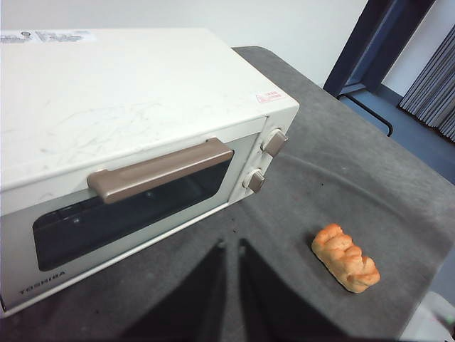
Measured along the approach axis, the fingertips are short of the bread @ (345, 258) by 297 mm.
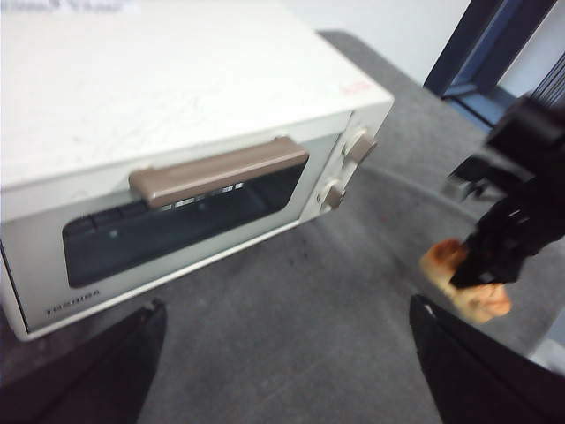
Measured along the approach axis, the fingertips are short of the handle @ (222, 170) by 163 mm.
